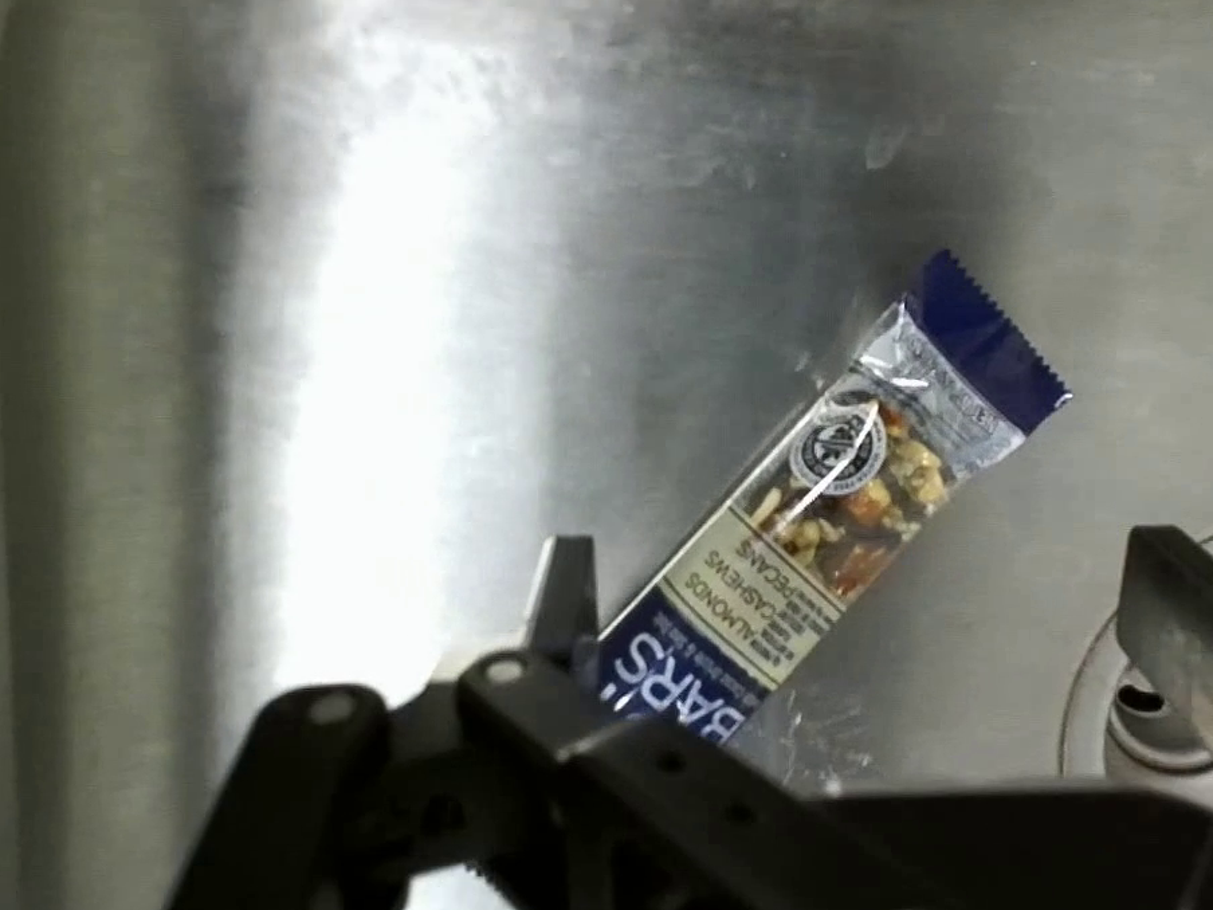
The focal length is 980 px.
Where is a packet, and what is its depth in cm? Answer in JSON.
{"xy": [949, 389], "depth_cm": 20.7}
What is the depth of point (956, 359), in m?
0.207
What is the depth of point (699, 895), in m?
0.079
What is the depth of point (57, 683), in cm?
20.3
